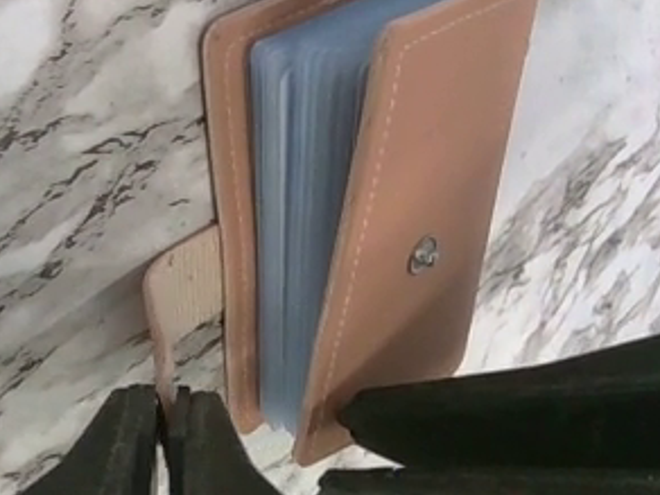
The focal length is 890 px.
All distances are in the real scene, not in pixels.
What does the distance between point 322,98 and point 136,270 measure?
48mm

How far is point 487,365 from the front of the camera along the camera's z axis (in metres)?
0.322

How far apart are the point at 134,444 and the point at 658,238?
34.4 centimetres

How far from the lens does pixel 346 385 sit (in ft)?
0.613

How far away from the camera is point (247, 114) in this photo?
0.559ft

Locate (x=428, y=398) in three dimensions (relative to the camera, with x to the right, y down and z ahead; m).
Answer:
(0.020, 0.031, 0.185)

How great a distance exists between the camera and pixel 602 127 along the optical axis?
31.2cm

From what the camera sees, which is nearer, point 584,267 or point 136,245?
point 136,245

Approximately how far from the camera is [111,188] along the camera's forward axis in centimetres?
15.7

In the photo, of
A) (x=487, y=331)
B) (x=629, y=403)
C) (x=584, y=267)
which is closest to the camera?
(x=629, y=403)

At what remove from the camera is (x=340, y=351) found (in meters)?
0.177

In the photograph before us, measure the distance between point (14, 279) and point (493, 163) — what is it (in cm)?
10.0

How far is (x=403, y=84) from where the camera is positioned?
148 millimetres

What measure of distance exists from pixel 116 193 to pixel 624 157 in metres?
0.232

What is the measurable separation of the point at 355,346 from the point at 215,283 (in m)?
0.033

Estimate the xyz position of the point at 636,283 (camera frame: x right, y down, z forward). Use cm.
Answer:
(13.3, 1.7, 41.0)

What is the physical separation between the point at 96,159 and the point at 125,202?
1.2 centimetres

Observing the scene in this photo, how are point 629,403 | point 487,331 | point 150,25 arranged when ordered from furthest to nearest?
point 487,331 → point 629,403 → point 150,25

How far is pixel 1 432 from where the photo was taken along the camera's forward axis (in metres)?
0.158

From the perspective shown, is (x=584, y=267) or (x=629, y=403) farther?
(x=584, y=267)

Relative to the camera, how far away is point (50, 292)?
15.5 centimetres

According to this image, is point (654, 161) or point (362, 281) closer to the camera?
point (362, 281)

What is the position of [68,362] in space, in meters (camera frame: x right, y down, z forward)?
(-0.050, 0.022, 0.165)
